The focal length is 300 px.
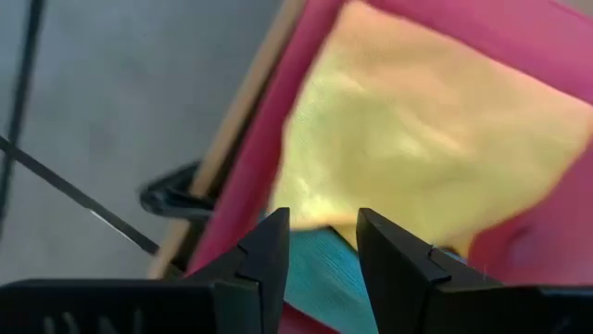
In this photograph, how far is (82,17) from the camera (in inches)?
44.61

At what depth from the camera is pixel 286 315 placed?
0.811 feet

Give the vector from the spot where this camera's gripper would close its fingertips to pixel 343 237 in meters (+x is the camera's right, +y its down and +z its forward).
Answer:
(0.019, 0.026, 0.090)

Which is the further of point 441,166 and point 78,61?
point 78,61

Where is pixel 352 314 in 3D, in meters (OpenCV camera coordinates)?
(0.038, 0.102, 0.213)

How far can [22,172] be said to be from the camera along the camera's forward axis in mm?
1379

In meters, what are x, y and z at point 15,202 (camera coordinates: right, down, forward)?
(-1.382, 0.158, 1.444)

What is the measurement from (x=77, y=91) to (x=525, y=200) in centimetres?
152.7

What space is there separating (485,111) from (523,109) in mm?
18

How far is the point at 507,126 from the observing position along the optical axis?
162 mm

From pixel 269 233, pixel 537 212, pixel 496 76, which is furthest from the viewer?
pixel 537 212

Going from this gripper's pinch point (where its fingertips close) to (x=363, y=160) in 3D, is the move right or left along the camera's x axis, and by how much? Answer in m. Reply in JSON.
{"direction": "right", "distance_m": 0.029}

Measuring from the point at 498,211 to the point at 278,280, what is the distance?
158 mm

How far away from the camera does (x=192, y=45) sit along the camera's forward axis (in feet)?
3.49

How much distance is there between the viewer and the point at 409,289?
6.6cm

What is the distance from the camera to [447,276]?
6.0 centimetres

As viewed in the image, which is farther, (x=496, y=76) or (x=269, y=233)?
(x=496, y=76)

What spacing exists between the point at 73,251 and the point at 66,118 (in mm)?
646

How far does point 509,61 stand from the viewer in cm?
17.4

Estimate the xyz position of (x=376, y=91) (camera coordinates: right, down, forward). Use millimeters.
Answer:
(45, -45, 173)

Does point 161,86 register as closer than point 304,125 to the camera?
No

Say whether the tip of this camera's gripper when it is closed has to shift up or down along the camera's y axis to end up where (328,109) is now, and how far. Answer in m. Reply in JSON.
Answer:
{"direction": "up", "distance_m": 0.055}

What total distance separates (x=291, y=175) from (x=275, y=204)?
0.02 meters

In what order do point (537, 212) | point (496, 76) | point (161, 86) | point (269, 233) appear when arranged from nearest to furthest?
point (269, 233) → point (496, 76) → point (537, 212) → point (161, 86)

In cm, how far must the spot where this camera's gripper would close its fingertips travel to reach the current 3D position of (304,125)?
8.5

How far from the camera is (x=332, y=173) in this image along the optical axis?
188 millimetres

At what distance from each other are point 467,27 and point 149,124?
123.1cm
